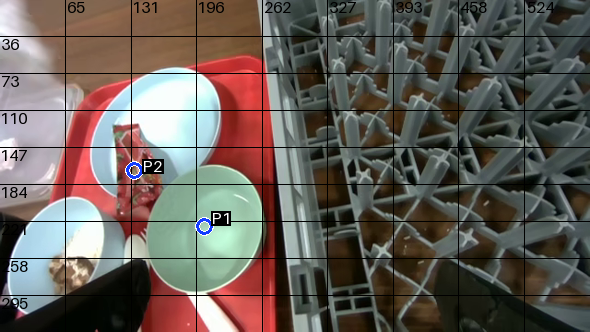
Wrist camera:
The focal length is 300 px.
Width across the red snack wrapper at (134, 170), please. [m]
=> 0.047 m.
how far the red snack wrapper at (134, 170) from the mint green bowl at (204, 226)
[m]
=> 0.107 m.
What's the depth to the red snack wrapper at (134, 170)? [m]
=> 0.343 m.
